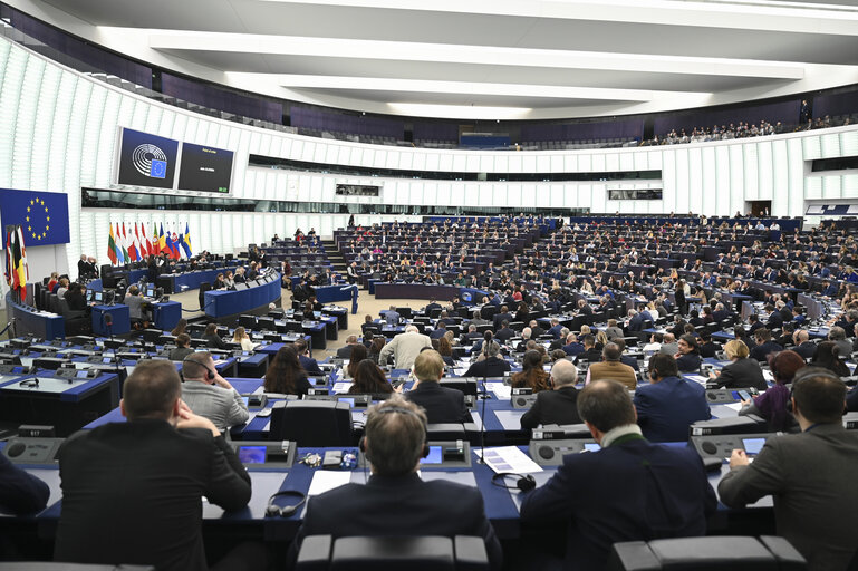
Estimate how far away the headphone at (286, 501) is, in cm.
243.7
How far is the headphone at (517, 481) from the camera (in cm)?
270.5
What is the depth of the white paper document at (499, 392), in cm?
524.6
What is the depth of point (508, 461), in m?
3.00
